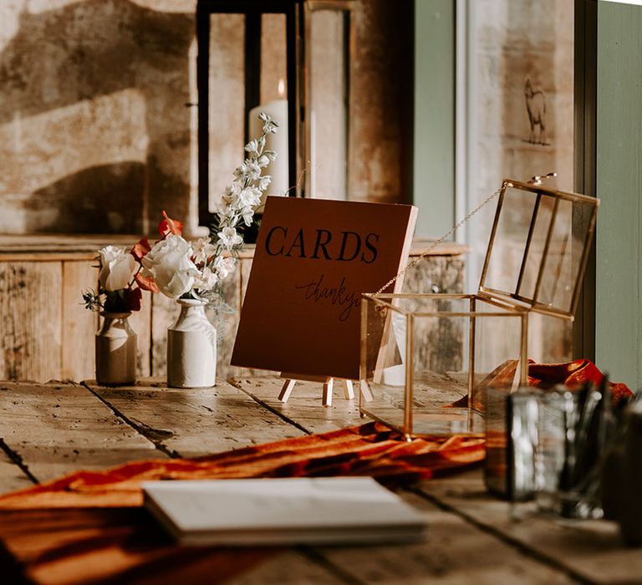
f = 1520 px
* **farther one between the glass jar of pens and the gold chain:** the gold chain
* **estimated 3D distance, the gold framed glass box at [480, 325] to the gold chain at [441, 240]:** 0.15 meters
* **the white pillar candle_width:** 0.07 meters
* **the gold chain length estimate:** 0.22 meters
